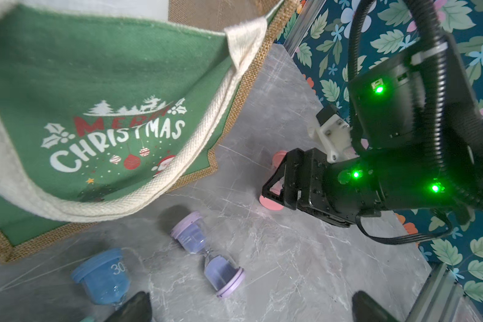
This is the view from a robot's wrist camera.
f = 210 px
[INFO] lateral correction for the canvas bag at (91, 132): left
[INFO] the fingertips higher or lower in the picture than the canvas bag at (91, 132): lower
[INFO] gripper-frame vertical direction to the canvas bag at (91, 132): up
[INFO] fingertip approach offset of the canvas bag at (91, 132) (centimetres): 9.1
